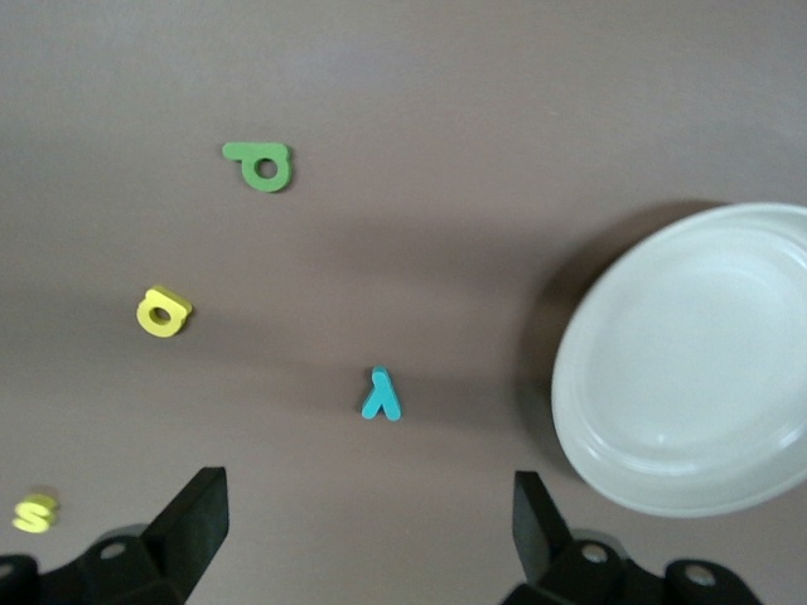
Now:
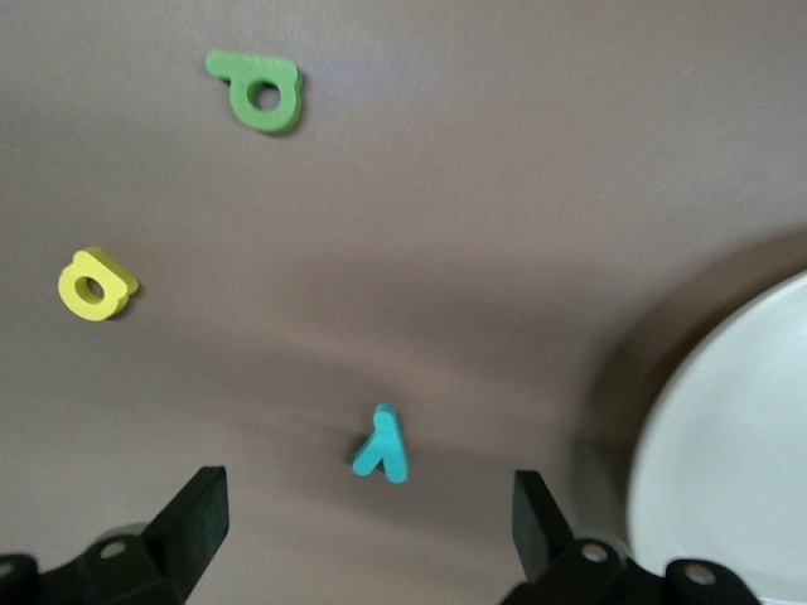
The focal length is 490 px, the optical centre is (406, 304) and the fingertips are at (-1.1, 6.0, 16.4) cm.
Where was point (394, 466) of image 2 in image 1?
[391, 408]
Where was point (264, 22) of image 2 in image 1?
[257, 116]
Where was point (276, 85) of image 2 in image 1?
[273, 160]
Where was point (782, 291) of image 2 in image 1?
[662, 234]
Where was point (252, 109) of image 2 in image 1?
[259, 178]
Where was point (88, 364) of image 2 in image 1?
[163, 368]
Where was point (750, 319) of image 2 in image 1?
[637, 255]
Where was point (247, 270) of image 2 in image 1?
[268, 287]
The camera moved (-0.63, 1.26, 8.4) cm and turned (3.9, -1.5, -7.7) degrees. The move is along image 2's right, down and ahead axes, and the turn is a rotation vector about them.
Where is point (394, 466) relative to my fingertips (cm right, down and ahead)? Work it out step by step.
In image 1: (391, 408)
Lens distortion: small
With the camera's turn undone = (391, 408) rotated by (-3.9, 1.5, 7.7) degrees = (387, 441)
Disparity in y = 441 - 466 = -25 px
Pixels from centre = 441 - 304 = 137 px
Depth = (focal length * move down - pixels from centre * move ahead) / disparity = (490 * 1.26 - 137 * 8.4) / (-25) = (617.4 - 1150.8) / (-25) = -533.4 / (-25) = 21.3 cm
Right of the camera = (x - centre x) * depth / focal length = (394 - 406) * 21.3 / 490 = -0.5 cm
Down from the camera = (y - centre y) * depth / focal length = (466 - 304) * 21.3 / 490 = 7.0 cm
Offset = (right, down, depth) - fingertips = (-0.5, 7.0, 21.3) - (-1.1, 6.0, 16.4) = (0.6, 1.0, 4.9) cm
Would the fingertips close on that exact spot? no
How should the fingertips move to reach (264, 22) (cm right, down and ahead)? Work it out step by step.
In image 1: (257, 116)
Lens distortion: small
With the camera's turn undone = (257, 116) rotated by (-3.9, 1.5, 7.7) degrees = (298, 138)
Disparity in y = 138 - 22 = 116 px
Pixels from centre = 138 - 304 = -166 px
Depth = (focal length * move down - pixels from centre * move ahead) / disparity = (490 * 1.26 - (-166) * 8.4) / 116 = (617.4 - (-1394.4)) / 116 = 2011.8 / 116 = 17.3 cm
Right of the camera ≈ -5.1 cm
Down from the camera ≈ -10.1 cm
Offset = (right, down, depth) - fingertips = (-5.1, -10.1, 17.3) - (-1.1, 6.0, 16.4) = (-4.0, -16.1, 0.9) cm
Would the fingertips close on that exact spot? no
